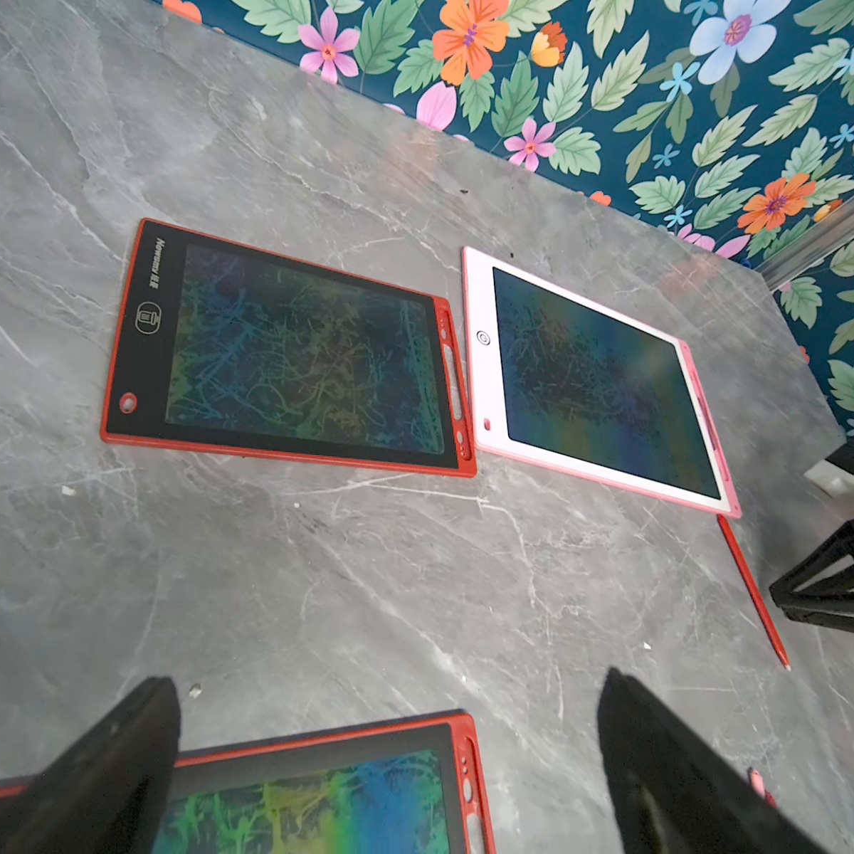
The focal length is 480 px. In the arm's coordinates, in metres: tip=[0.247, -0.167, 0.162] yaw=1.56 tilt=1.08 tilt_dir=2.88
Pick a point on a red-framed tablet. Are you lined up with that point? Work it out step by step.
Red-framed tablet: pixel (323, 798)
Where the gripper would land if lowered straight down: (259, 722)
Error right in the image ~ 0.031 m
Error up in the image ~ -0.027 m
Image right, in the arm's axes = (cos(yaw), sin(yaw)) = (cos(1.56), sin(1.56)) = (0.011, 1.000)
Image up, in the arm's axes = (-sin(yaw), cos(yaw)) = (-1.000, 0.011)
Move = error right * image right + error up * image up = 0.031 * (0.011, 1.000) + (-0.027) * (-1.000, 0.011) = (0.027, 0.031) m
Goal = tip + move = (0.247, -0.167) + (0.027, 0.031) = (0.274, -0.136) m
Length of the move = sqrt(0.027**2 + 0.031**2) = 0.041 m
Lined up (within 0.02 m)? 0.041 >= 0.02, so no
